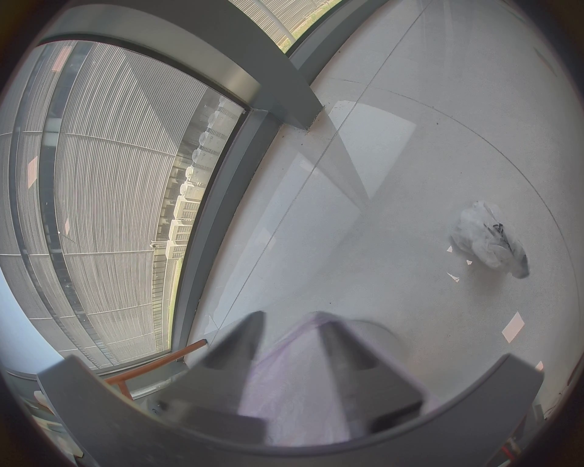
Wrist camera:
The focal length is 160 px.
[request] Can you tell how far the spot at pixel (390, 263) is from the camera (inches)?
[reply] 8.4 in
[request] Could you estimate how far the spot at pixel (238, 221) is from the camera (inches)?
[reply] 15.0 in
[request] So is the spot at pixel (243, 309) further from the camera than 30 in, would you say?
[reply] no
